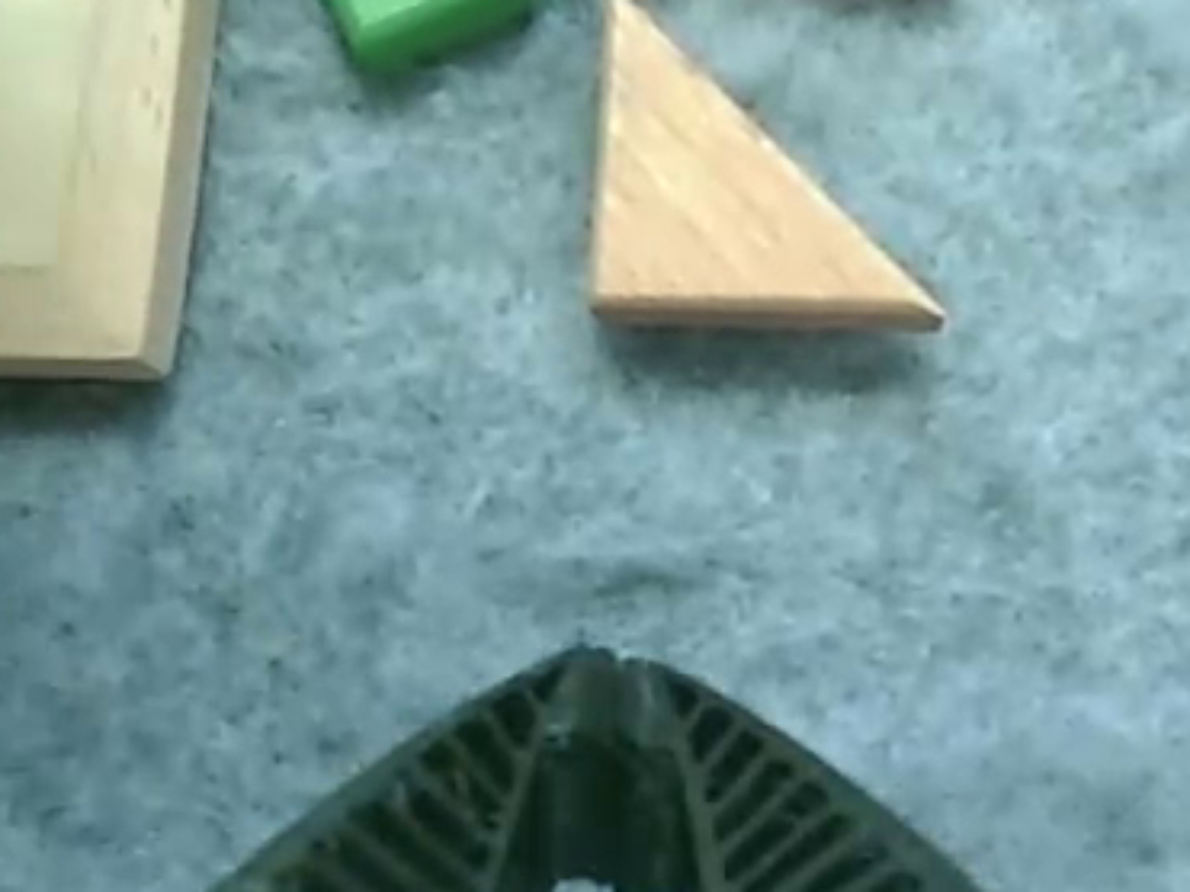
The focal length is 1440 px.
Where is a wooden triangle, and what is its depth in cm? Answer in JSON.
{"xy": [720, 232], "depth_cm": 14.4}
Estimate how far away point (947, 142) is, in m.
0.155
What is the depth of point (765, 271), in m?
0.143
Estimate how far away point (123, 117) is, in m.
0.148
